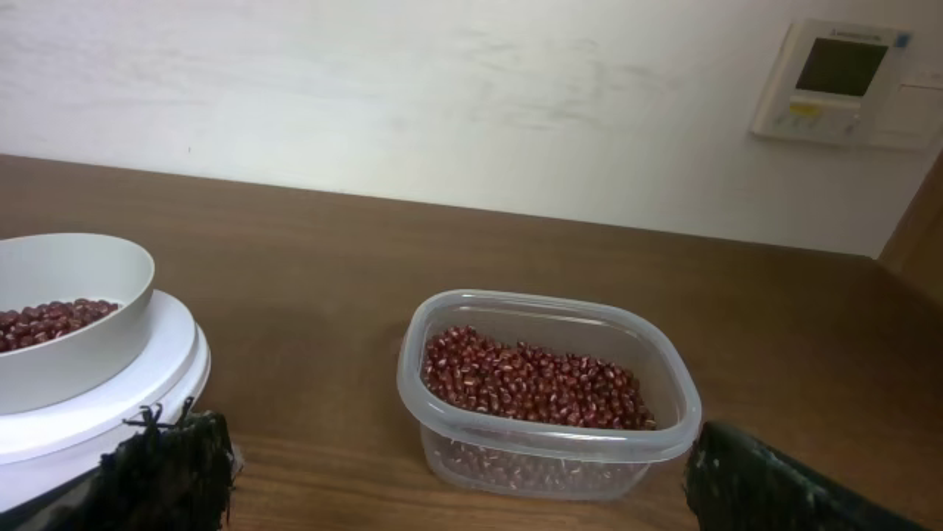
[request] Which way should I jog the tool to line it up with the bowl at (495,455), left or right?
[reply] Looks like right.
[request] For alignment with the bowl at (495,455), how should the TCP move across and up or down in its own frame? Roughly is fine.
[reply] Go 1 cm right and 12 cm down.
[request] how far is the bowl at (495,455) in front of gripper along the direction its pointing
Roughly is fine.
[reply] It's 11 cm.
